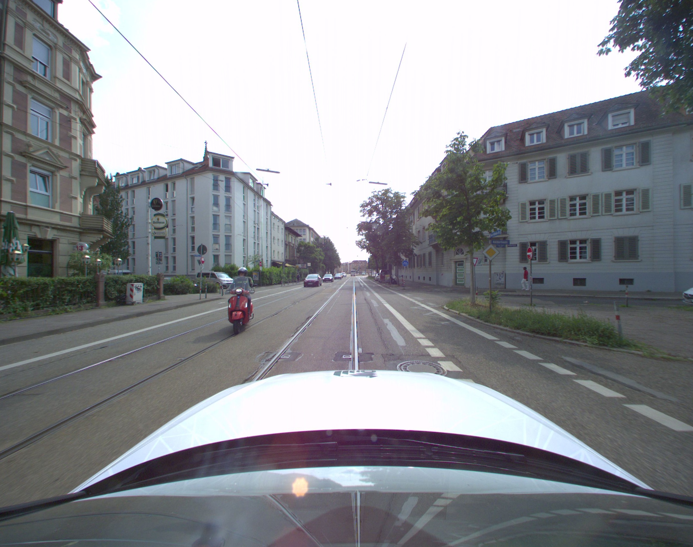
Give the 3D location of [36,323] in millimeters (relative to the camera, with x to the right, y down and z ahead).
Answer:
(-9850, 1578, 8120)

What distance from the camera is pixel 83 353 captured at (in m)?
5.24

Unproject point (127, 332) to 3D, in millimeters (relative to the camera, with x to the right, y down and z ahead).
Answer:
(-6293, 1667, 7277)

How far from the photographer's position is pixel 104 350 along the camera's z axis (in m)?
5.39

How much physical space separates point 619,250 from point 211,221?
41.8 meters

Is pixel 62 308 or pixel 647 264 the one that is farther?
pixel 647 264

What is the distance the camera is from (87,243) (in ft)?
53.5

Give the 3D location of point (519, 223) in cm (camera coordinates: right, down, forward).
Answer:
(1381, -391, 2137)

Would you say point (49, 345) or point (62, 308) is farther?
point (62, 308)

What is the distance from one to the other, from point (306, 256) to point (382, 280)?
35.3 meters

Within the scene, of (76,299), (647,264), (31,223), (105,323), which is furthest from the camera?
(647,264)

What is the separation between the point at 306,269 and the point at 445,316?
183 feet

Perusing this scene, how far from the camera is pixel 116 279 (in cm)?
1215

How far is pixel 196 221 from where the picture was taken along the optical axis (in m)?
35.6

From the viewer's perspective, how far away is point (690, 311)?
9.04 metres

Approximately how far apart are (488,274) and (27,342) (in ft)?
84.7

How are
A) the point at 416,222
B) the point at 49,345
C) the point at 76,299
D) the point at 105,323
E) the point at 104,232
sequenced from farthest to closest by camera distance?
the point at 416,222, the point at 104,232, the point at 76,299, the point at 105,323, the point at 49,345

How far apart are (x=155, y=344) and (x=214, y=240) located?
38.2 m

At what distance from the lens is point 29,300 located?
921cm

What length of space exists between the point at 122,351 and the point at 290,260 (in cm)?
6332

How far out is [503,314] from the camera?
805 cm

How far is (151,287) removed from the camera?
1433cm

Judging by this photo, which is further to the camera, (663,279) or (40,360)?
(663,279)
